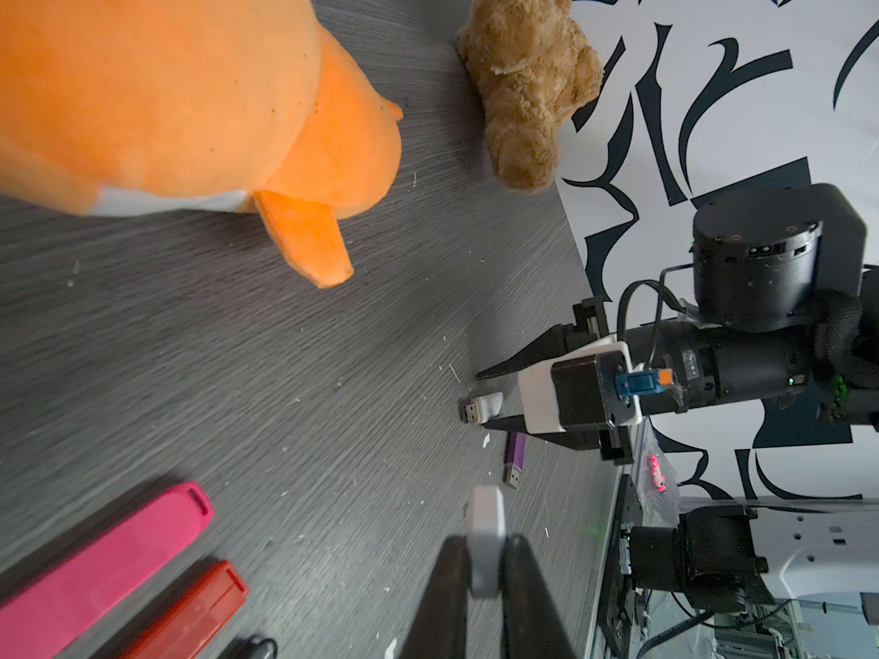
gripper-frame in-plane gripper move to the small white cap at [485, 519]: Right by 0.1 centimeters; up by 1.3 centimeters
measured depth of the small white cap at [485, 519]: 9.0 centimeters
